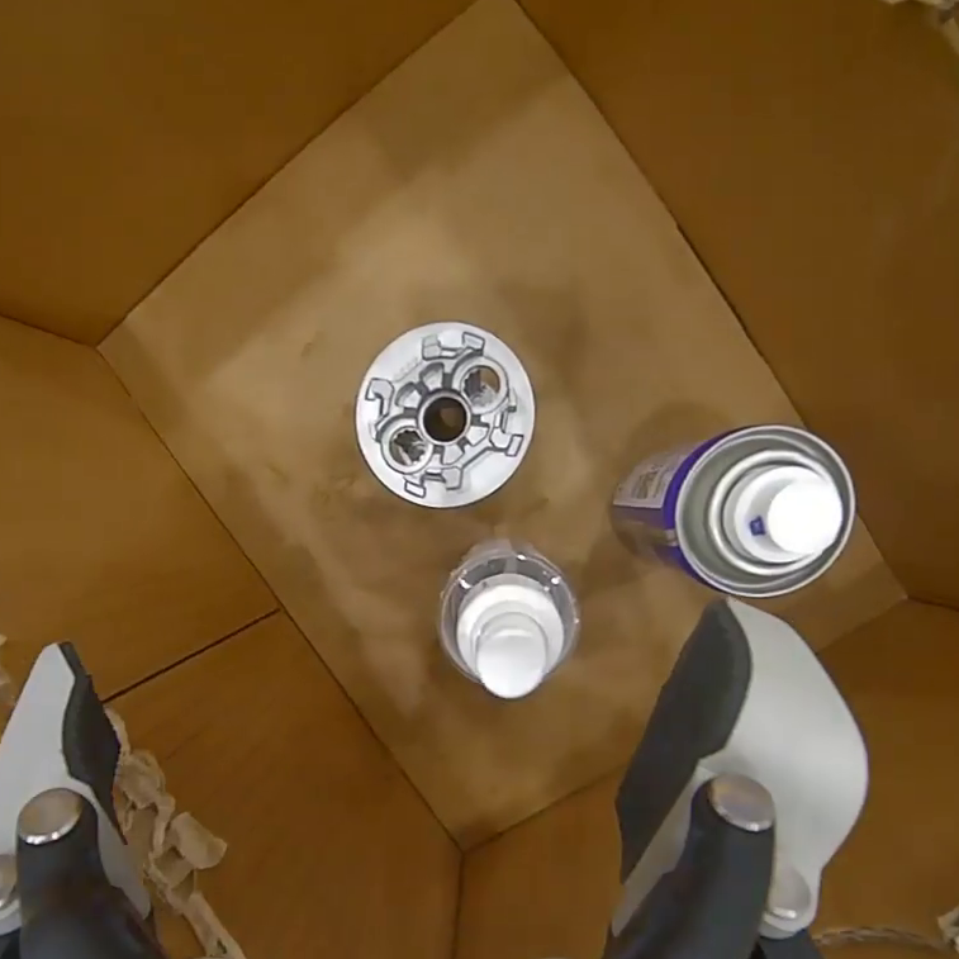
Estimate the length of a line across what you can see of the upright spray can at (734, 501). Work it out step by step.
True span ≈ 4.4 cm
Edges: (713, 437), (766, 598)
Span in the image = √((766 − 713)² + (598 − 437)²) = 169 px
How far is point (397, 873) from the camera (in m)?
0.226
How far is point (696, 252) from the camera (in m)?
0.227
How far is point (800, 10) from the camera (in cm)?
11.8
